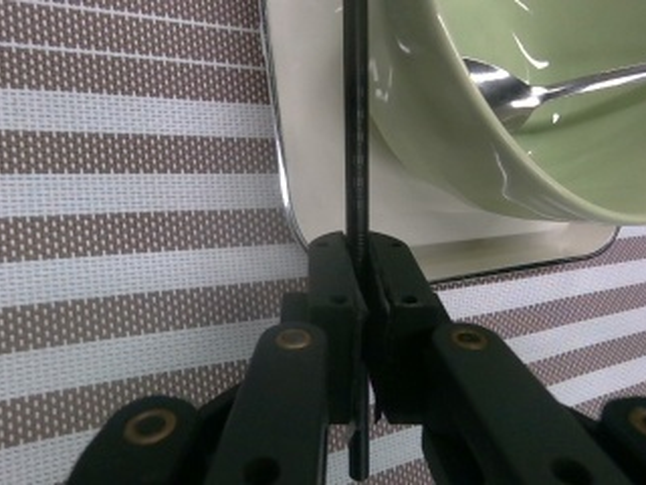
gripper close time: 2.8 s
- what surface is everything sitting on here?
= brown and white striped woven fabric
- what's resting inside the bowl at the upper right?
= a metal spoon
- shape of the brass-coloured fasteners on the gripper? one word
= round
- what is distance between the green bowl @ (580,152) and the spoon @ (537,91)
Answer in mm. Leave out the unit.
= 33
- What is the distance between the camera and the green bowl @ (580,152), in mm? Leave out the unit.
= 158
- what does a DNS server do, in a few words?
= translates domain names to IP addresses
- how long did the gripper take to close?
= The gripper took 2.8 s to close.
